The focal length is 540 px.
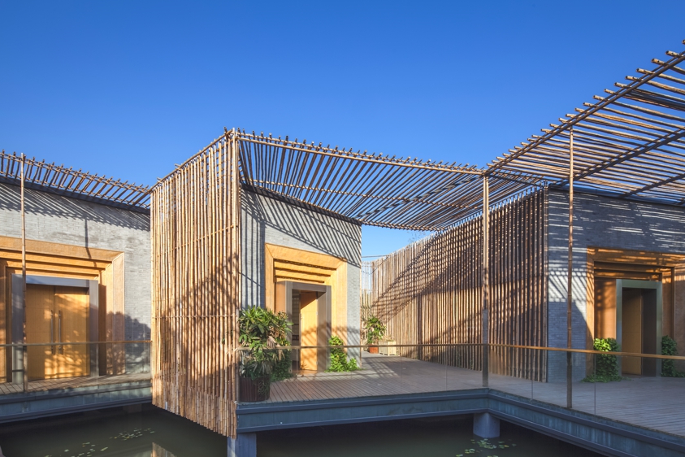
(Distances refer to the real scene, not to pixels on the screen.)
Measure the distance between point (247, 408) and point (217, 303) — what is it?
5.67 feet

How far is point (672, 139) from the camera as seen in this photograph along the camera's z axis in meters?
8.97

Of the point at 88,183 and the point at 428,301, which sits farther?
the point at 428,301

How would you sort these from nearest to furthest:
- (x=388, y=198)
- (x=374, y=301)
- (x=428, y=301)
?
(x=388, y=198) → (x=428, y=301) → (x=374, y=301)

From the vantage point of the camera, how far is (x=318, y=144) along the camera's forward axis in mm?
9046

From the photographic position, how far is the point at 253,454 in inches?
327

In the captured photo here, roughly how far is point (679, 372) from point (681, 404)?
105 inches

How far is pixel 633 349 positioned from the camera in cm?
1340

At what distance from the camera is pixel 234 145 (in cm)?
857

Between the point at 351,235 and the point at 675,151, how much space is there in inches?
304

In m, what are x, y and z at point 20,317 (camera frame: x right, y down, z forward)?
(-6.59, 1.82, 11.13)

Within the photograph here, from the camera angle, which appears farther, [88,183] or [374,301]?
[374,301]

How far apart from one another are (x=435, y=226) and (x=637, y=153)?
7.05m

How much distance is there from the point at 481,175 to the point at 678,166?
3808 millimetres

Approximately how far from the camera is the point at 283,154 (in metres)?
9.38

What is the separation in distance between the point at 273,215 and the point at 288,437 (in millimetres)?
4658

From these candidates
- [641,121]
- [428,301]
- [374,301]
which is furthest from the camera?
[374,301]

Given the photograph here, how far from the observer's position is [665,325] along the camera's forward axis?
523 inches

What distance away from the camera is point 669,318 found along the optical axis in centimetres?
1329

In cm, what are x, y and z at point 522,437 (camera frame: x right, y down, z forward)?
(331, 382, 994)

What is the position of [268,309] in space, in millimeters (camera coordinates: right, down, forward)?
(-1450, 1584, 10635)

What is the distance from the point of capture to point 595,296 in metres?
12.5

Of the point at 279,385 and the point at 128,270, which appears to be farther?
the point at 128,270
